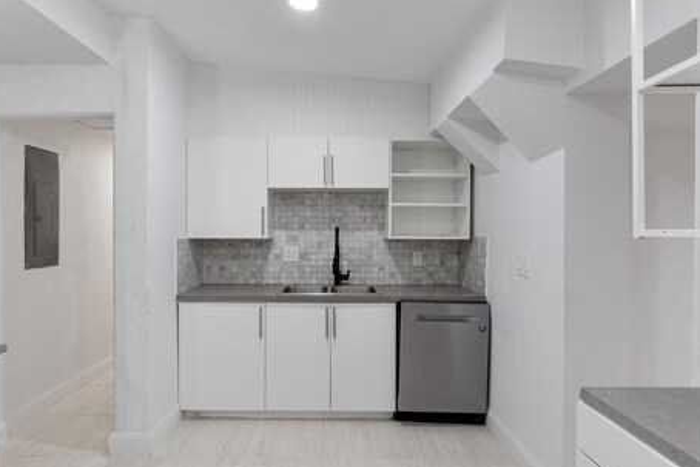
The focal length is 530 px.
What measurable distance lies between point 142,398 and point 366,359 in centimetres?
141

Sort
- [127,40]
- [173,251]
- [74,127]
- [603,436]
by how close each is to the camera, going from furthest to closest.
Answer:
1. [74,127]
2. [173,251]
3. [127,40]
4. [603,436]

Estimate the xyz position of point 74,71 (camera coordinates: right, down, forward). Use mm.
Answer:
(-1529, -898, 2905)

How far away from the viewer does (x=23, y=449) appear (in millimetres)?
3004

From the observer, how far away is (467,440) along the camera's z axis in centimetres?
329

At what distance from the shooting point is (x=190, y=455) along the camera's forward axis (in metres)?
2.98

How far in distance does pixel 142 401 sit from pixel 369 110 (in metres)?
2.44

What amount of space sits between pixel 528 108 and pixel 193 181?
2.31m

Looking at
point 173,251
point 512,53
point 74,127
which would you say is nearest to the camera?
point 512,53

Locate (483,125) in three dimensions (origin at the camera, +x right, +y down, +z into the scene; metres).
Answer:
(0.82, -0.66, 3.32)

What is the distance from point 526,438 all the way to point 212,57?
3.02 meters

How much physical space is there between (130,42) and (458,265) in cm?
272

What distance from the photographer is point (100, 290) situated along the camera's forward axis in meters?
4.62

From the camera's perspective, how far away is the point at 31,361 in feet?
11.6

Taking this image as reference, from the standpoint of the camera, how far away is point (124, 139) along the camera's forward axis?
114 inches

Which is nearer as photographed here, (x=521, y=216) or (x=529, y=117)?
(x=529, y=117)

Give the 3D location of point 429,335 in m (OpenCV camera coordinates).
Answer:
(0.52, 0.67, 3.50)

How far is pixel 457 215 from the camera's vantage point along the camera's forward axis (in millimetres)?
4049

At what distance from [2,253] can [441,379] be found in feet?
9.33

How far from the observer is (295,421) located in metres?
3.55

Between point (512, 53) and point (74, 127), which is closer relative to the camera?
point (512, 53)

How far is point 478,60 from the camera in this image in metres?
2.61

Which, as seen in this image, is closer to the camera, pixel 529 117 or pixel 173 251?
pixel 529 117
